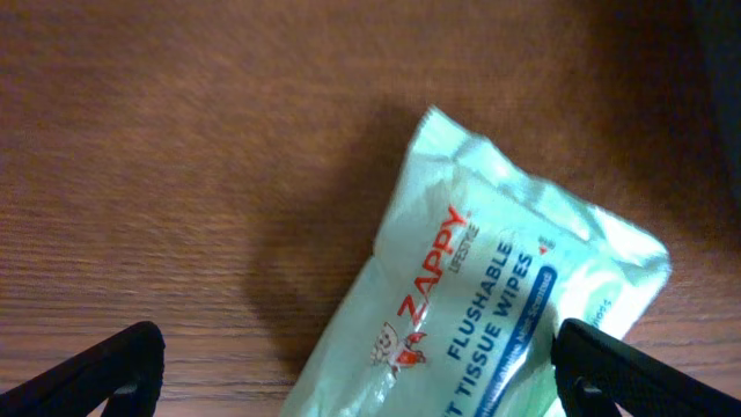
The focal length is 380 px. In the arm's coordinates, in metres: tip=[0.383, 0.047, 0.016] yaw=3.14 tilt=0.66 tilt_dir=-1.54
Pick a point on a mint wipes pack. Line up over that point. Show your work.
Mint wipes pack: at (503, 258)
Going straight down, the gripper lands at: (368, 339)
Offset right in the image ≈ 0.036 m
Offset up in the image ≈ 0.021 m
Image right, in the arm's axes = (cos(yaw), sin(yaw)) = (cos(3.14), sin(3.14)) = (-1.000, 0.002)
Image up, in the arm's axes = (-sin(yaw), cos(yaw)) = (-0.002, -1.000)
Move = offset right × image right + offset up × image up = 0.036 × (-1.000, 0.002) + 0.021 × (-0.002, -1.000) = (-0.036, -0.021) m
Goal = tip + move = (0.383, 0.047) + (-0.036, -0.021) = (0.347, 0.026) m
Distance to move = √((-0.036)² + (-0.021)²) = 0.042 m
Lined up before the move (within 0.02 m)? 0.042 ≥ 0.02, so no
